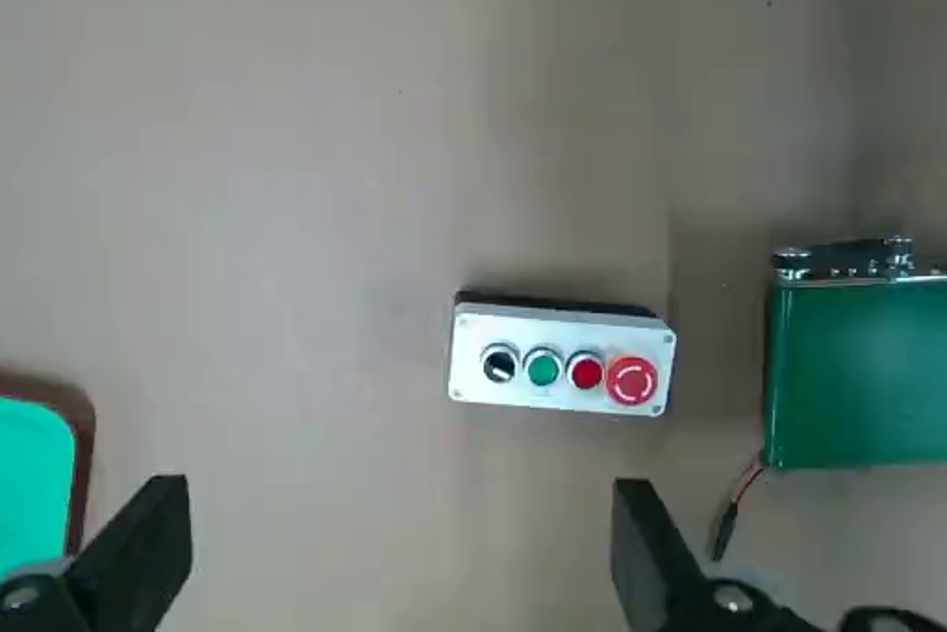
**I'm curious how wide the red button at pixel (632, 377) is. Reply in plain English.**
Roughly 3.7 centimeters.

